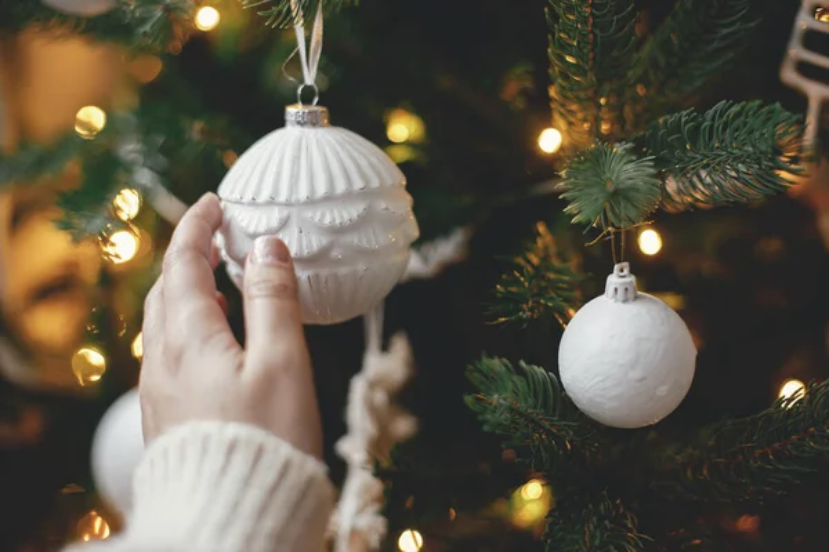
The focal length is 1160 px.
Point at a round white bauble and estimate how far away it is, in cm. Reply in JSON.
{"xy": [321, 213], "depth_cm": 50.3}
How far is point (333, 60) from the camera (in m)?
0.652
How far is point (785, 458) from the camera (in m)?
0.514
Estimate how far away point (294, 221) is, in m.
0.504
